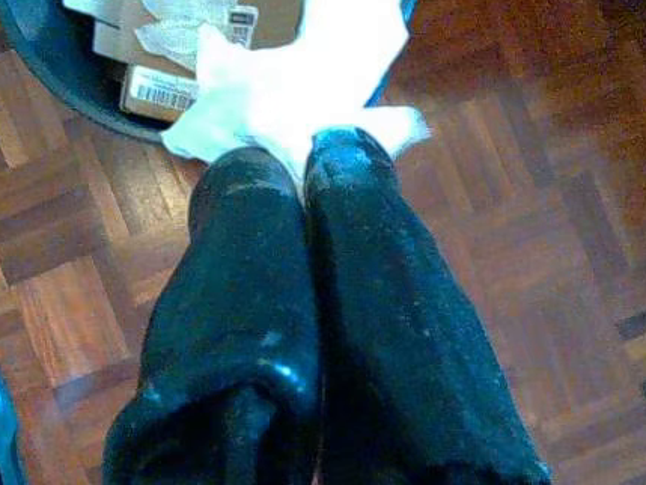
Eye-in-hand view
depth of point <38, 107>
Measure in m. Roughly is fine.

0.65 metres

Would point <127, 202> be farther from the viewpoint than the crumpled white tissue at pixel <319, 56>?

Yes

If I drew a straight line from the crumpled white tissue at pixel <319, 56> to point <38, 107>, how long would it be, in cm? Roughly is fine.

64 centimetres

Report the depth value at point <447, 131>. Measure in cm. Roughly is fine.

69 centimetres

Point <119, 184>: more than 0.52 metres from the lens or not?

Yes

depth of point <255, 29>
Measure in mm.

529 millimetres

